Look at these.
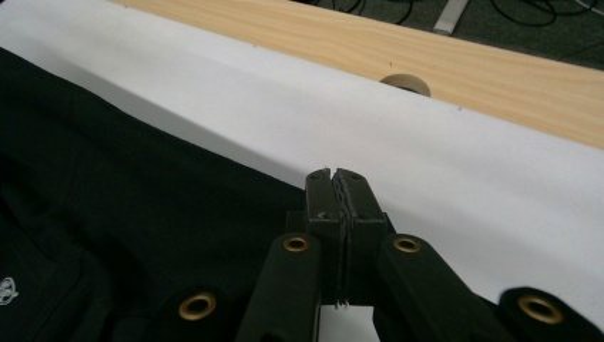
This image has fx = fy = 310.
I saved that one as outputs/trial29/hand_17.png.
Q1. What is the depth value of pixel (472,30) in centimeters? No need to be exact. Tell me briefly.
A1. It's about 119 cm away.

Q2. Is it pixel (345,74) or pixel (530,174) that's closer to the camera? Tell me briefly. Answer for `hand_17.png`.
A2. Pixel (530,174) sits closer.

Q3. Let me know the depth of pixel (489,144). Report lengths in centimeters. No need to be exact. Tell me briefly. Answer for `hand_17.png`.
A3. Roughly 22 cm from the viewpoint.

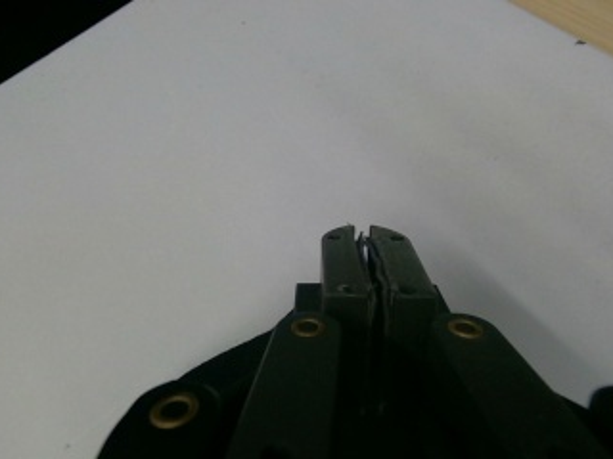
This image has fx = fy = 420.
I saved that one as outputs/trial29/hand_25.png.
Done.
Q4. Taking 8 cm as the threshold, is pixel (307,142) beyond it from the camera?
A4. Yes.

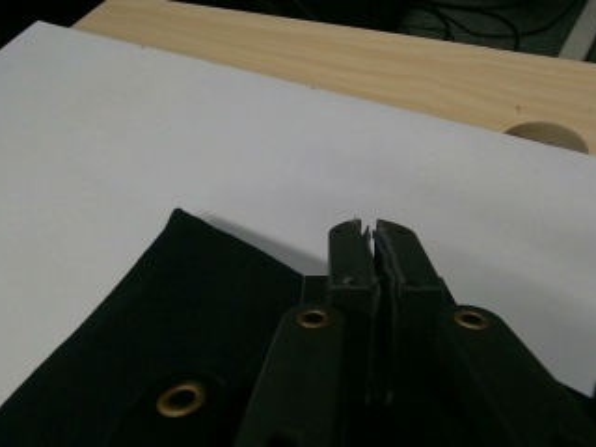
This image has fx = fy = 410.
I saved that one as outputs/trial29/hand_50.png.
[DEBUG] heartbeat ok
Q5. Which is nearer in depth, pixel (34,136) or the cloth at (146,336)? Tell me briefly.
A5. The cloth at (146,336) is nearer.

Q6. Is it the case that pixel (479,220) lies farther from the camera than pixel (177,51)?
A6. No.

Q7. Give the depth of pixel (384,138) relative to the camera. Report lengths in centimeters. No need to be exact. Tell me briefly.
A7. 23 cm or so.

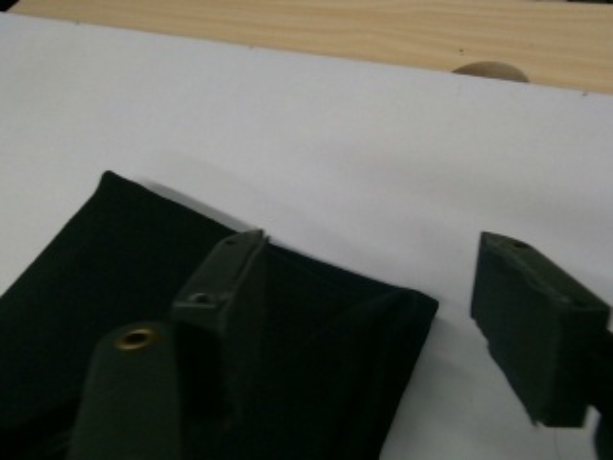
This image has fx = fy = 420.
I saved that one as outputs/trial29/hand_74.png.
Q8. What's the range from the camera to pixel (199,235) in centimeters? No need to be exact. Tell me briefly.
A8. Pixel (199,235) sits about 20 cm away.

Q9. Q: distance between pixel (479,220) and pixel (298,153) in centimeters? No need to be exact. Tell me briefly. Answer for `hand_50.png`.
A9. Best guess: 11 cm.

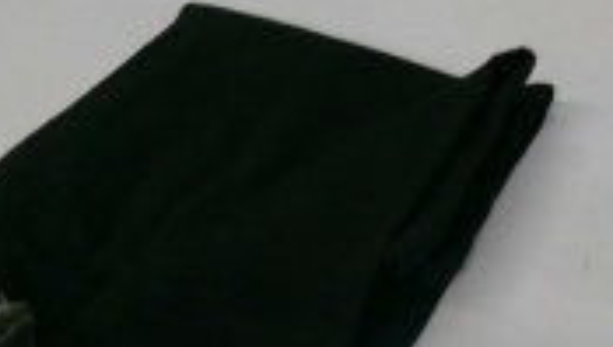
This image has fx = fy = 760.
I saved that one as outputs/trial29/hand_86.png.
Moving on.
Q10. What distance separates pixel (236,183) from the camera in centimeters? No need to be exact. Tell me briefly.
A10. 29 cm or so.

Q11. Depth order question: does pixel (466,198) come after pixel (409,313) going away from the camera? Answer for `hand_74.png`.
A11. Yes.

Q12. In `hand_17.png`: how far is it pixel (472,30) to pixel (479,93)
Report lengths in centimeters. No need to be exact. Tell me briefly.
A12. I'd say 116 cm.

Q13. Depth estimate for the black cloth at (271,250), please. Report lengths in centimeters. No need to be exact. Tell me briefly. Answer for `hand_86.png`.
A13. Estimated at 25 cm.

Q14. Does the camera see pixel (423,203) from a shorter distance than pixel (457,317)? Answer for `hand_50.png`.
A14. No.

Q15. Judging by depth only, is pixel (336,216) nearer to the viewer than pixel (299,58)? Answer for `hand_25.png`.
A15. Yes.

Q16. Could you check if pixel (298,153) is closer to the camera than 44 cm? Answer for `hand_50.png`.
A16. Yes.

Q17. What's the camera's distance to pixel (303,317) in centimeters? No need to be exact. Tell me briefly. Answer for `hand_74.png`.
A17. Roughly 16 cm from the viewpoint.

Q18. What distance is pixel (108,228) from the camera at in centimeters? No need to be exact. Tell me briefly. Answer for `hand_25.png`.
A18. 18 cm.

